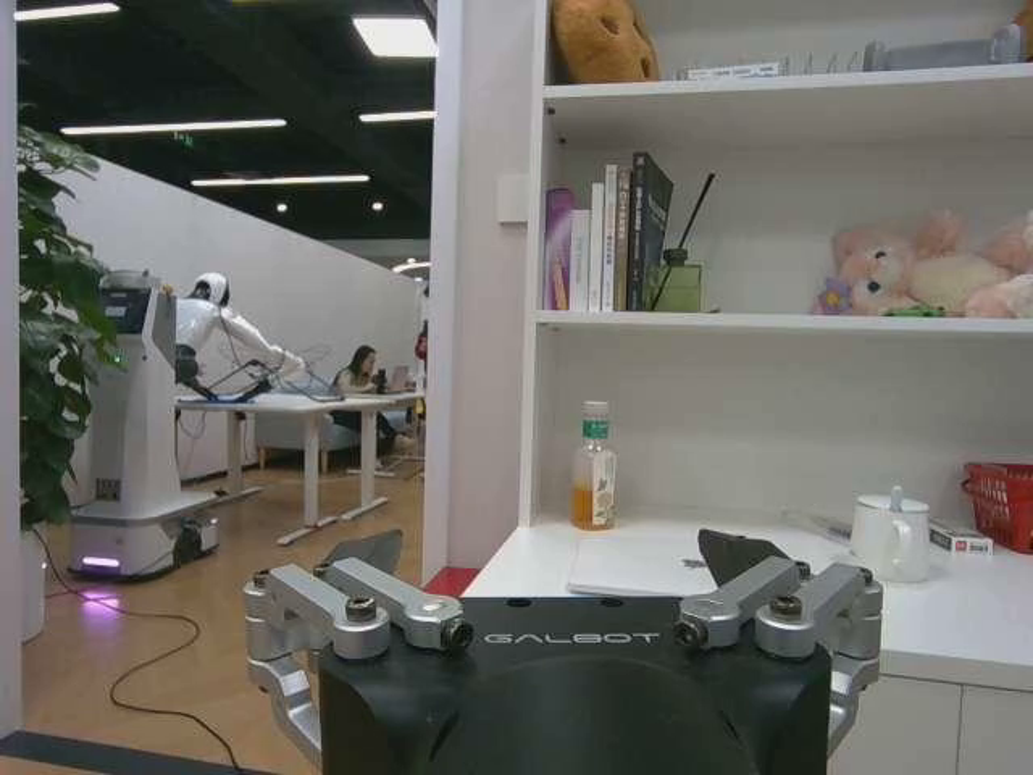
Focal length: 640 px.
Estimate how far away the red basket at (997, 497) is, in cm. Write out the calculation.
Real span ≈ 12.5 cm
Endpoints: (997, 464), (997, 541)
Span in the image = 541 - 464 = 77 px
Distance = focal length · real span / span in the image = 640 · 12.5 / 77 = 103.9 cm
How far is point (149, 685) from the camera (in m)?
1.898
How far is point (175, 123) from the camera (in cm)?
596.4
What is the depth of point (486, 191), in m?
1.251
